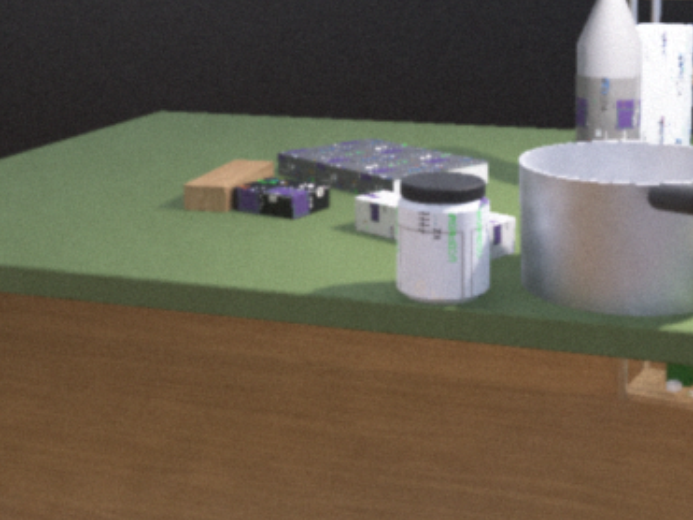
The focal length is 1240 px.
### depth from camera for the bottle seen at <609, 60>
Somewhere near 1.40 meters.

### Depth reading at the pot seen at <630, 227>?
Depth: 1.04 meters.

### What's the camera depth reading for the spot at pixel <617, 219>?
Its depth is about 1.04 meters.

### Would you say the block seen at <221, 186> or the spot at pixel <355, 143> is farther from the camera?
The spot at pixel <355, 143> is the farther one.

